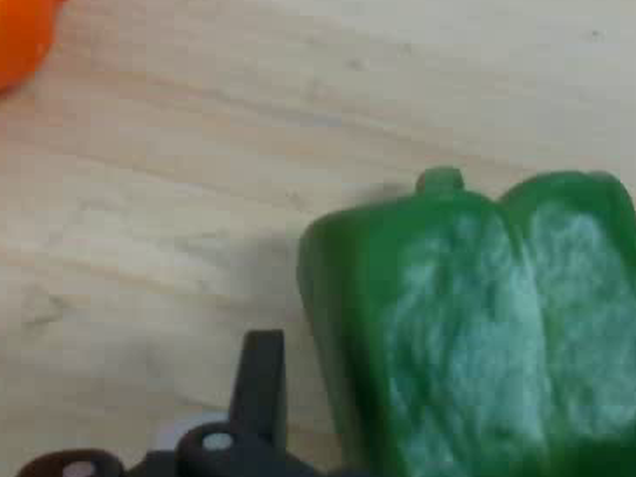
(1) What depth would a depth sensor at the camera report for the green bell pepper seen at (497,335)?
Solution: About 17.9 cm.
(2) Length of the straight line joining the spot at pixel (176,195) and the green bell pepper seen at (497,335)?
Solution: About 9.6 cm.
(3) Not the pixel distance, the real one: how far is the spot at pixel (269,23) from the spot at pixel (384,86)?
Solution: About 3.2 cm.
